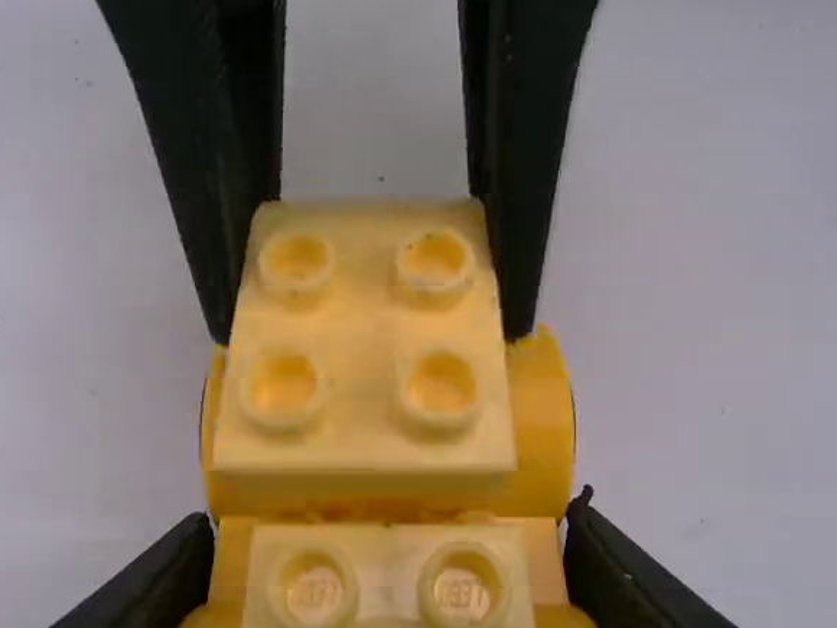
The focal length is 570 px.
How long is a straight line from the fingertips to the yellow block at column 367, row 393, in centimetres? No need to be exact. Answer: 4
